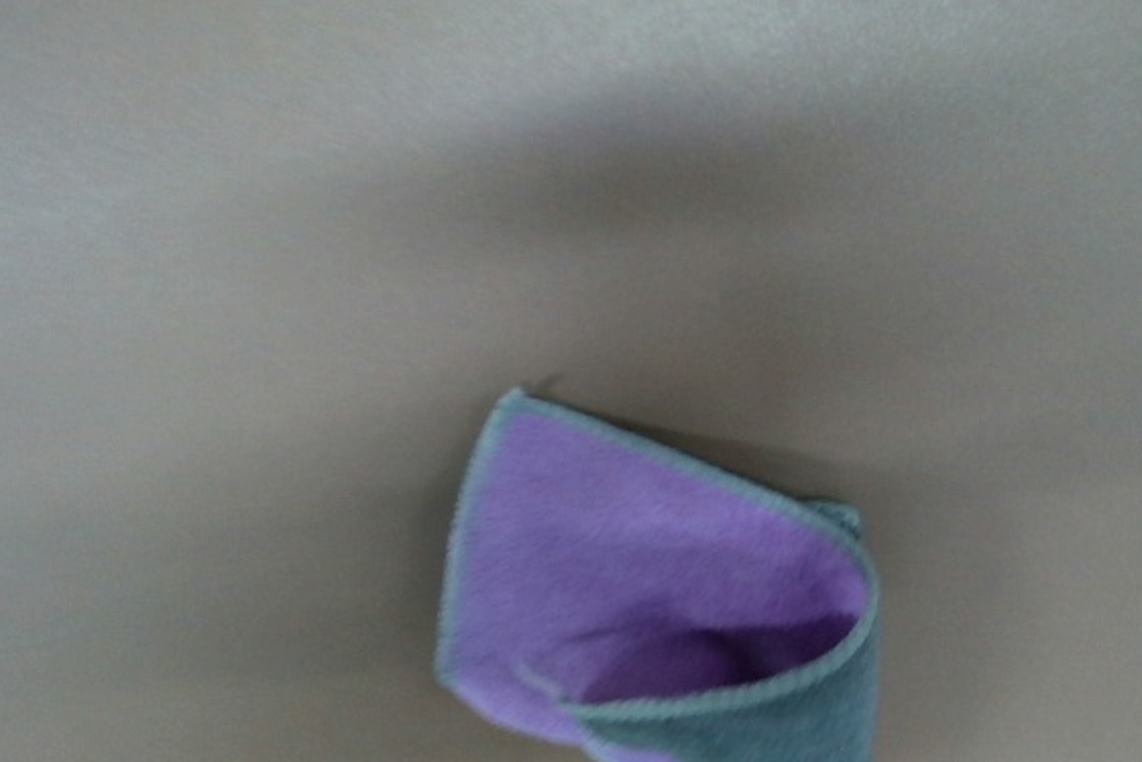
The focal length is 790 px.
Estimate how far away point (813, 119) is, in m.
0.194
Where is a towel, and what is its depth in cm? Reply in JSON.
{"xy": [666, 616], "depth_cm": 25.4}
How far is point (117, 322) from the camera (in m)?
0.230
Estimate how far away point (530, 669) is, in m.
0.264
